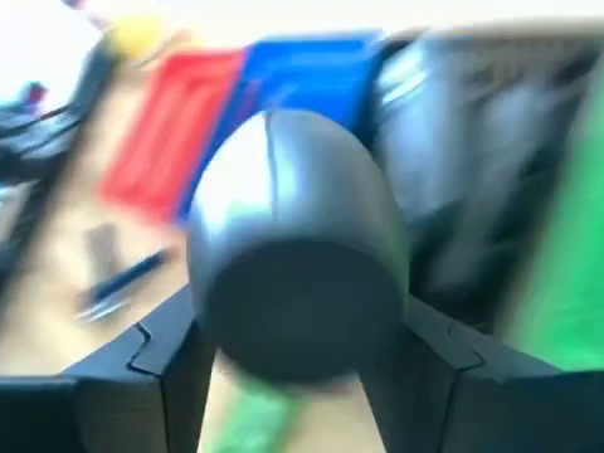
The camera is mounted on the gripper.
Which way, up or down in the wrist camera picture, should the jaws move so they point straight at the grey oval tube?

up

